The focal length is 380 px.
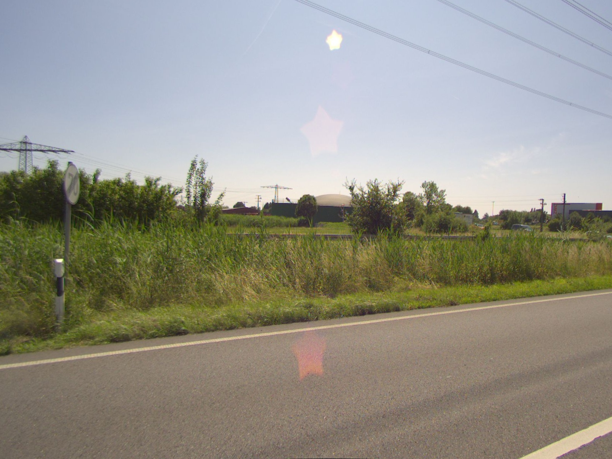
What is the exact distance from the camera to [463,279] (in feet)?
36.6

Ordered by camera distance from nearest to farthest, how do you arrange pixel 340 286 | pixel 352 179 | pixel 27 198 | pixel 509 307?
pixel 509 307
pixel 340 286
pixel 27 198
pixel 352 179

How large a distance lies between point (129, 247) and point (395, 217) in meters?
14.5

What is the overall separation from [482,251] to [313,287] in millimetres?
6414

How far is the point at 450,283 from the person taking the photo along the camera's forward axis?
423 inches

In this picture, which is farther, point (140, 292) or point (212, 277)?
point (212, 277)

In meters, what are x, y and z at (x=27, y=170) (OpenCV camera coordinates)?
(-9.31, -1.89, 13.34)

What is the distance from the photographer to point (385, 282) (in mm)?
9743

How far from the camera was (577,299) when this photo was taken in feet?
28.0

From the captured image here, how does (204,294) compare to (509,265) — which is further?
(509,265)

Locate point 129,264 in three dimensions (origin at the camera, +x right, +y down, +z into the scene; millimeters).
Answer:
(-3381, 653, 7501)

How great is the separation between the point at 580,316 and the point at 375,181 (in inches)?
558

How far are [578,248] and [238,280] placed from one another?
14.8 meters

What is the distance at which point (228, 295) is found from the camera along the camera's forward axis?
8.03 meters

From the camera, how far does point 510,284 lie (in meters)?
10.1

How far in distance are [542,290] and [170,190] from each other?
14013 mm

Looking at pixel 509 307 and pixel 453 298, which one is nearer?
pixel 509 307

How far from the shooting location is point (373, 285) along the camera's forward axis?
9701mm

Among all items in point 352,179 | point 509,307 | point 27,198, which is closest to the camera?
point 509,307

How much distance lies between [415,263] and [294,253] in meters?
4.06

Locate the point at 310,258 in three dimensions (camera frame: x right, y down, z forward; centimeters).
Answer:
(14, 72, 975)

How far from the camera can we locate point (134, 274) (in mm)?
7948

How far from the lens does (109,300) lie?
300 inches
